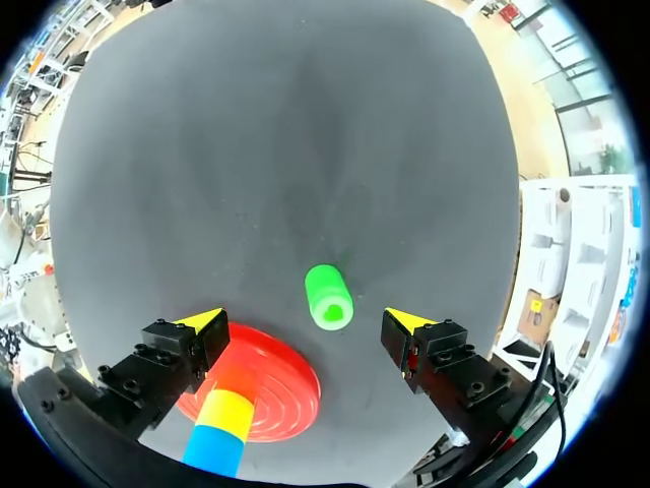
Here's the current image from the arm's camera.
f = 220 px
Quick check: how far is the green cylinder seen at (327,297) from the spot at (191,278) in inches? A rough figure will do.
5 inches

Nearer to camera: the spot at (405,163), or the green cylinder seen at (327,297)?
The green cylinder seen at (327,297)

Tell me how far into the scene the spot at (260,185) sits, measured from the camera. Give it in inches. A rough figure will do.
6 inches

